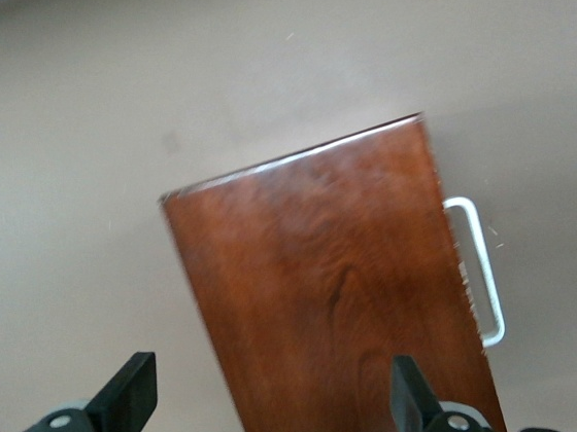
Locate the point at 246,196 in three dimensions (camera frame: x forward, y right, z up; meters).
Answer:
(0.374, -0.039, 0.018)

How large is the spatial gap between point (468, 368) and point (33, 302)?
0.667 meters

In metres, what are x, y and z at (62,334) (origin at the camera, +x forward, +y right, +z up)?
(0.676, -0.379, -0.199)

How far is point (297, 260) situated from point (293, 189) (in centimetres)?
6.7

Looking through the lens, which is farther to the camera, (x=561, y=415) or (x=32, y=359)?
(x=32, y=359)

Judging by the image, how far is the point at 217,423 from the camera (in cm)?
66.3

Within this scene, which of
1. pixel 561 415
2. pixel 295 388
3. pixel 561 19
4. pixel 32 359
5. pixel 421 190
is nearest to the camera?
pixel 421 190

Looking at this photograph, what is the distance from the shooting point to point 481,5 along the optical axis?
50.2cm

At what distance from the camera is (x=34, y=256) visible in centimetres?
65.8

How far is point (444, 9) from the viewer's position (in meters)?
0.509

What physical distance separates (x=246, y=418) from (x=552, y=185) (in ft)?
1.594

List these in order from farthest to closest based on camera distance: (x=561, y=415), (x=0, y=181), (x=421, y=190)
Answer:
(x=0, y=181), (x=561, y=415), (x=421, y=190)

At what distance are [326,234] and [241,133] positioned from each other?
0.267m

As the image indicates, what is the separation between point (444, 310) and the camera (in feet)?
1.199

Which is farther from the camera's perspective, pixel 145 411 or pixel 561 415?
pixel 561 415

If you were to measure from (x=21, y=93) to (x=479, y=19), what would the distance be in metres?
0.667

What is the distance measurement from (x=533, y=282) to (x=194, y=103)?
1.791 ft

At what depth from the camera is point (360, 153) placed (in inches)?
13.89

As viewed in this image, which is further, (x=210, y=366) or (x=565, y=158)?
(x=210, y=366)

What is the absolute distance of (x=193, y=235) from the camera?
0.389 m

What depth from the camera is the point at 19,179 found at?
638mm

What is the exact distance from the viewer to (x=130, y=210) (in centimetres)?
62.0

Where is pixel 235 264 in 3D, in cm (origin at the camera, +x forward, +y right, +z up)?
(38.8, -5.1, -4.7)
